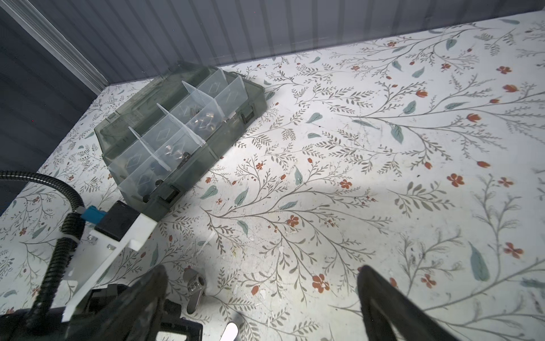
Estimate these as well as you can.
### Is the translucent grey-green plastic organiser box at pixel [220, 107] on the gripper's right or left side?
left

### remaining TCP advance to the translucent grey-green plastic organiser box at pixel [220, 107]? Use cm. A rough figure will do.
33

